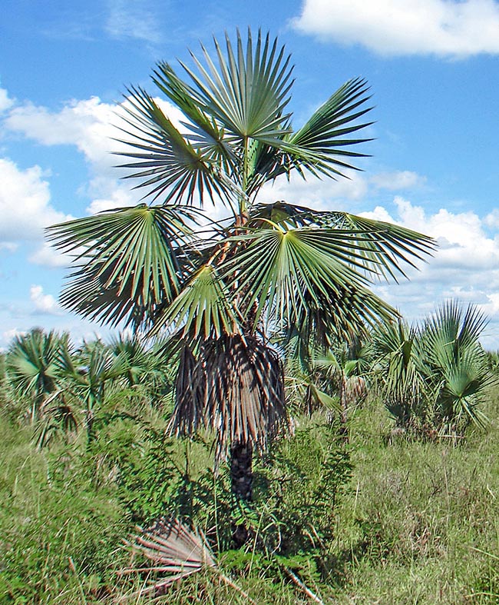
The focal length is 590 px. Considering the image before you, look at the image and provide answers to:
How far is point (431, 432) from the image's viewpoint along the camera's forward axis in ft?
37.9

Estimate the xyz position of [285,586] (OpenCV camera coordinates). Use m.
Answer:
(0.32, 2.46, 5.09)

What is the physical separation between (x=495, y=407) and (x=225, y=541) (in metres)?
11.3

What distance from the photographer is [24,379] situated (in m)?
12.4

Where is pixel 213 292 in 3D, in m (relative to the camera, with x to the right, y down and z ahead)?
(-0.32, -0.09, 5.12)

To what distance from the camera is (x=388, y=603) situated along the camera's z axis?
4.83 metres

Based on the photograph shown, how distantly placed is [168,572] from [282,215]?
3.64m

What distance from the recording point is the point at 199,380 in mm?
5348

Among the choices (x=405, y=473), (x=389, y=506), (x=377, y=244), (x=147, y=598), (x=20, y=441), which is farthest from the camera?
(x=20, y=441)

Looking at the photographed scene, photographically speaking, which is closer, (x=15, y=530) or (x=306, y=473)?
(x=15, y=530)

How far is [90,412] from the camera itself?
365 inches

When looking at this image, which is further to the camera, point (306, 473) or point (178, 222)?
point (306, 473)

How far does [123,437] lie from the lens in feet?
20.4

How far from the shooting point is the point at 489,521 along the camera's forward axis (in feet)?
22.2

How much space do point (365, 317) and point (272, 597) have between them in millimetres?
2518

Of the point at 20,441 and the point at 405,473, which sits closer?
the point at 405,473

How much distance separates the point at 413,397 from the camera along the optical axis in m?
11.3

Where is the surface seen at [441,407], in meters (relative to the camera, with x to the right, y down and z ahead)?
(3.77, 2.06, 11.55)

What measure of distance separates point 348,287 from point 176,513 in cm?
275

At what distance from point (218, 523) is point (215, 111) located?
13.1 feet

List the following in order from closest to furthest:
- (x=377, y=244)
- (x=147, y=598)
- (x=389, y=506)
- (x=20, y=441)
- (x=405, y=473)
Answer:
(x=147, y=598)
(x=377, y=244)
(x=389, y=506)
(x=405, y=473)
(x=20, y=441)

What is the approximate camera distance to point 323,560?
5930mm

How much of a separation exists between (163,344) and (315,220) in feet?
6.80
